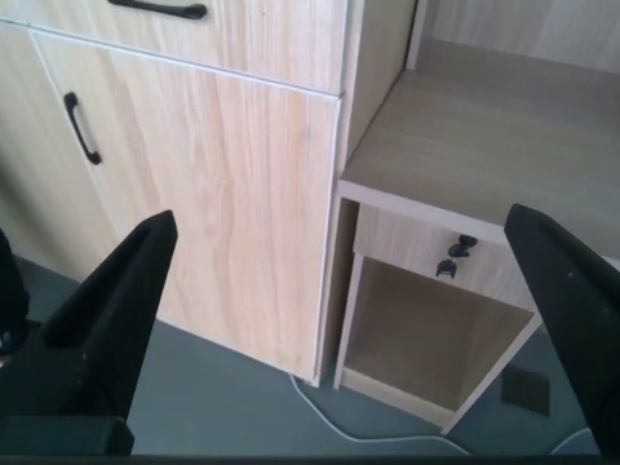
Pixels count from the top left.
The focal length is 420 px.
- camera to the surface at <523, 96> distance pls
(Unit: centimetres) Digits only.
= 69.2
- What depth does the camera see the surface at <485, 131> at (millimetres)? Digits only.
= 625
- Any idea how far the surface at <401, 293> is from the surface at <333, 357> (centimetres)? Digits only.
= 23.6
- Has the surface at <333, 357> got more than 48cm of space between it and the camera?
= yes
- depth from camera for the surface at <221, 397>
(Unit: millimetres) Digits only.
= 1053
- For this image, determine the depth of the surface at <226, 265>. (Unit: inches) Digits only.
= 32.1
